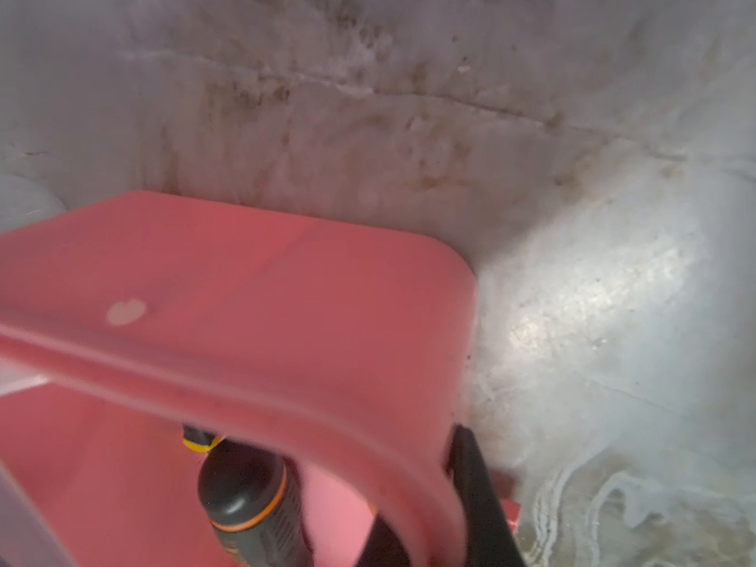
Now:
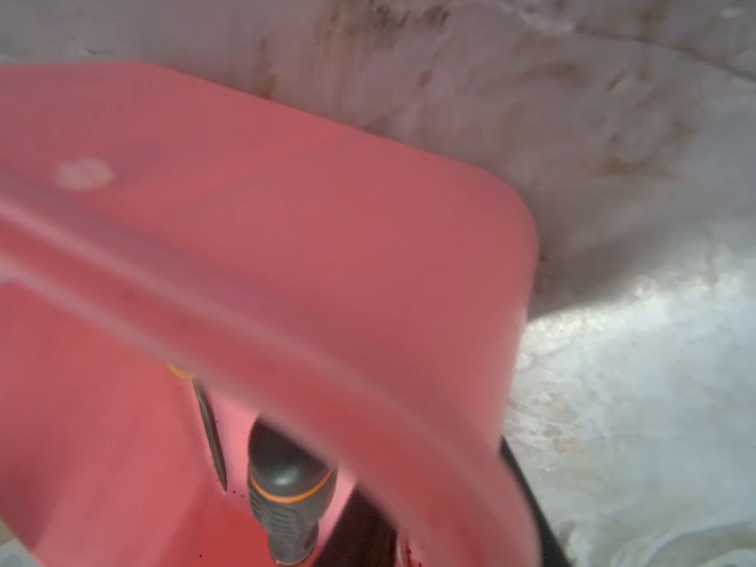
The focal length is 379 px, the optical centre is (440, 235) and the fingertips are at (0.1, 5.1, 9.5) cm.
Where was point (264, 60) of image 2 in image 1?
[167, 141]
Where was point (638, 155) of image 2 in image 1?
[440, 172]
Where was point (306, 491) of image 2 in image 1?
[259, 512]
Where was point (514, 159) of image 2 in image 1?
[362, 187]
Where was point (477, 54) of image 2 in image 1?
[315, 117]
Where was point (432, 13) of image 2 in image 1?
[278, 92]
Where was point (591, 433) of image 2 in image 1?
[481, 397]
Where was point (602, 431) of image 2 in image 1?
[488, 394]
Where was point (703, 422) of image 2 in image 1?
[552, 368]
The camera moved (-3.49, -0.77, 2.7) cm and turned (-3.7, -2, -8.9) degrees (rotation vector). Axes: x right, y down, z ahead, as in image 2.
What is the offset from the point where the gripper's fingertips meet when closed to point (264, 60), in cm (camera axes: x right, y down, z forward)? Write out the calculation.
In image 1: (167, 141)
Lens distortion: small
Without the rotation = (167, 141) rotated by (3.7, 2, 8.9) degrees = (200, 77)
Parallax in x = 200 - 264 = -64 px
Pixels from centre = 200 - 440 = -240 px
Depth = (focal length * move right - pixels from centre * move ahead) / parallax = (379 * (-3.49) - (-240) * 2.7) / (-64) = (-1322.71 - (-648)) / (-64) = -674.71 / (-64) = 10.5 cm
Right of the camera ~ -4.9 cm
Down from the camera ~ -4.5 cm
From the fingertips = (right, down, depth) - fingertips = (-4.9, -4.5, 10.5) - (0.1, 5.1, 9.5) = (-5.0, -9.6, 1.0) cm
Between the fingers? no
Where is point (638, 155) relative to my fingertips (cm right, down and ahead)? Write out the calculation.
In image 1: (440, 172)
Lens distortion: small
Without the rotation = (440, 172) rotated by (3.7, 2, 8.9) degrees = (465, 148)
Parallax in x = 465 - 638 = -173 px
Pixels from centre = 465 - 440 = 25 px
Depth = (focal length * move right - pixels from centre * move ahead) / parallax = (379 * (-3.49) - 25 * 2.7) / (-173) = (-1322.71 - 67.5) / (-173) = -1390.21 / (-173) = 8.0 cm
Right of the camera = (x - centre x) * depth / focal length = (638 - 440) * 8.0 / 379 = 4.2 cm
Down from the camera = (y - centre y) * depth / focal length = (155 - 235) * 8.0 / 379 = -1.7 cm
From the fingertips = (right, down, depth) - fingertips = (4.2, -1.7, 8.0) - (0.1, 5.1, 9.5) = (4.1, -6.8, -1.5) cm
Between the fingers? no
